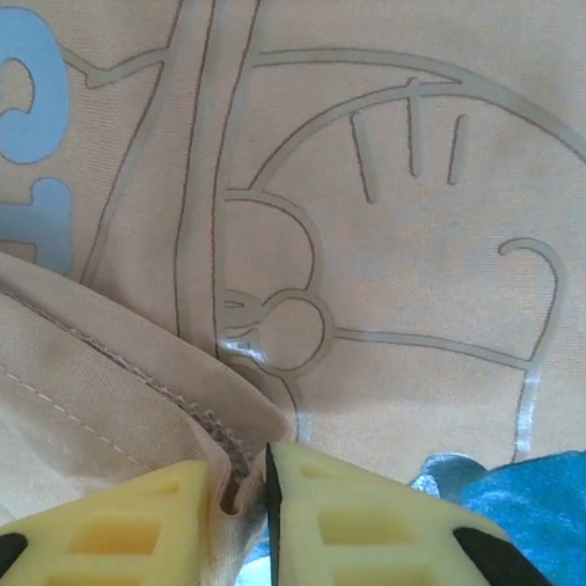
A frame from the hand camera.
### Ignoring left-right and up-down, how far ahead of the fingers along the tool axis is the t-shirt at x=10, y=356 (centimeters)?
0.9

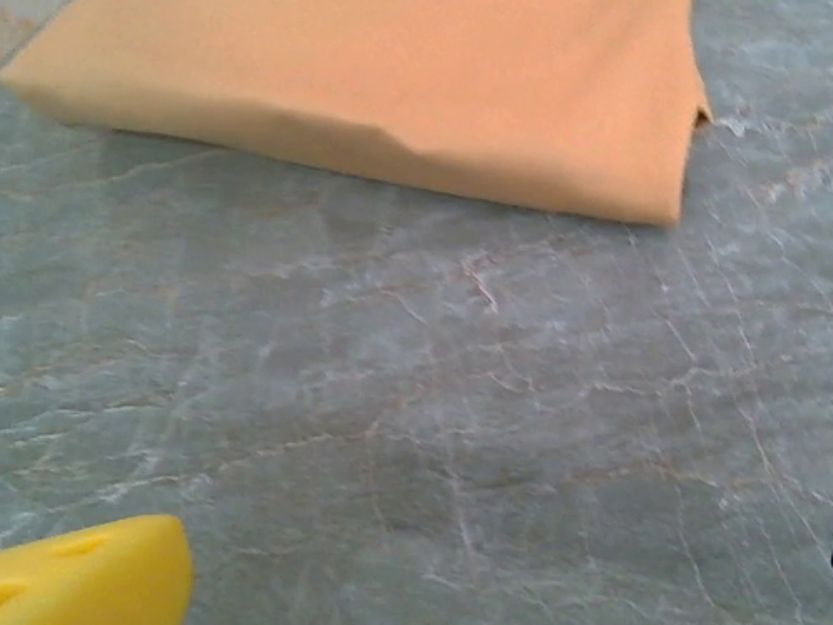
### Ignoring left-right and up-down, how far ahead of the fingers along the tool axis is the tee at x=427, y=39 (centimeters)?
16.3

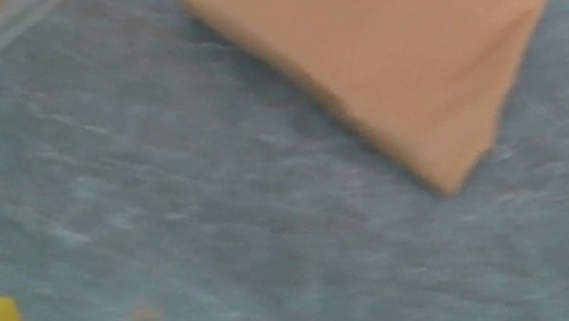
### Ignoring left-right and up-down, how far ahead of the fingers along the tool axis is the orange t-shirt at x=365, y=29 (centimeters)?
31.2

